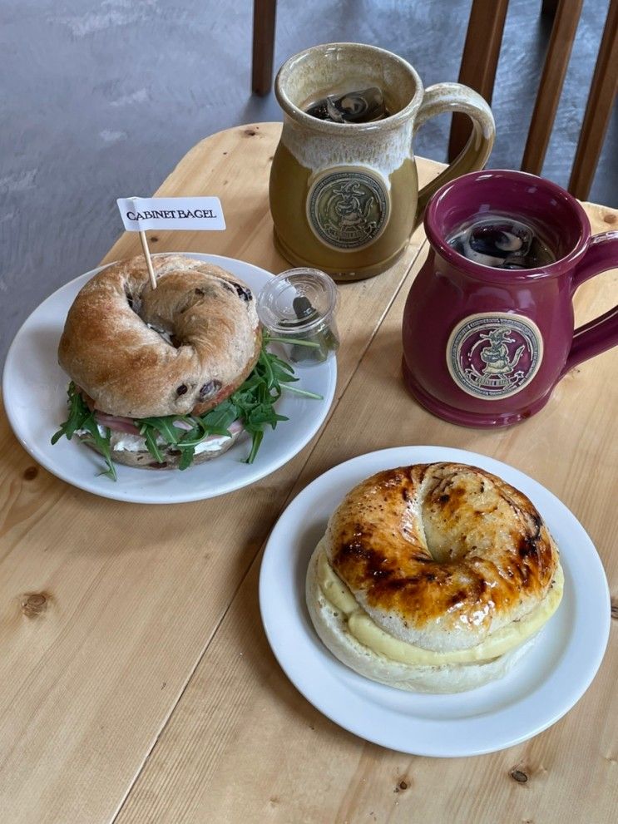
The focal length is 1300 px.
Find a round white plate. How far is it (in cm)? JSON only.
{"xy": [422, 711], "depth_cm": 58.9}
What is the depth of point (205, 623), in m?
0.630
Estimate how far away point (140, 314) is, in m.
0.686
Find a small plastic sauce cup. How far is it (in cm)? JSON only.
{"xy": [301, 313], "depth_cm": 72.3}
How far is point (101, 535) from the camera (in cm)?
66.2
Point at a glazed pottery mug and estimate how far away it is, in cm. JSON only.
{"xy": [359, 160], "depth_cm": 71.2}
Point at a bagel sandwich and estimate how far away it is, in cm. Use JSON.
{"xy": [433, 578], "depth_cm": 58.1}
